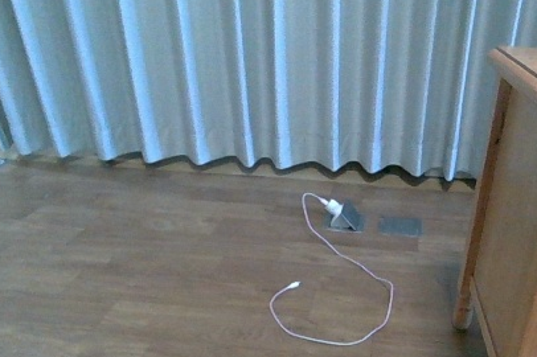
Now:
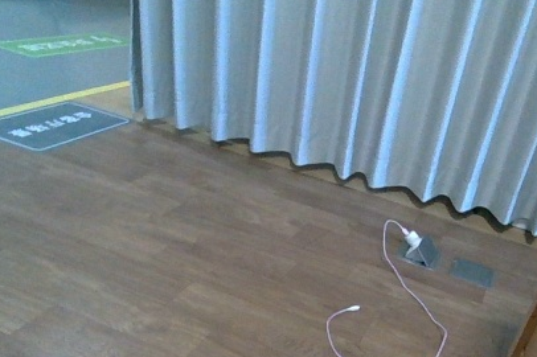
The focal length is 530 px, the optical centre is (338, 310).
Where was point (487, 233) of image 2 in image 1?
[404, 188]
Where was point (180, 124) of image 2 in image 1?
[61, 152]
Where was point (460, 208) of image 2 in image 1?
[371, 169]
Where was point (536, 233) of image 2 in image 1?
[450, 178]
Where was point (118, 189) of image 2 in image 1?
[10, 230]
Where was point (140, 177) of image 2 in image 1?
[33, 213]
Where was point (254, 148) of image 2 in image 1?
[148, 158]
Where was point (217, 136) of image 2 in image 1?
[106, 155]
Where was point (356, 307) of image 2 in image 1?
[295, 283]
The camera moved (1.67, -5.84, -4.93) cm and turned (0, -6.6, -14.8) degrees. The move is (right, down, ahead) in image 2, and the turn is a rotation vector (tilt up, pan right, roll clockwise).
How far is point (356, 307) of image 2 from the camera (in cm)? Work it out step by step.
Same point in image 1: (295, 283)
Lens distortion: small
With the camera's turn undone = (295, 283) rotated by (0, 6.6, 14.8) degrees = (364, 281)
Shift in y = 281 - 307 = -26 px
Pixels from centre = 281 - 310 = -29 px
Depth = (focal length * move down - pixels from centre * move ahead) / shift = (530 * (-5.84) - (-29) * (-4.93)) / (-26) = (-3095.2 - 142.97) / (-26) = -3238.17 / (-26) = 124.5 cm
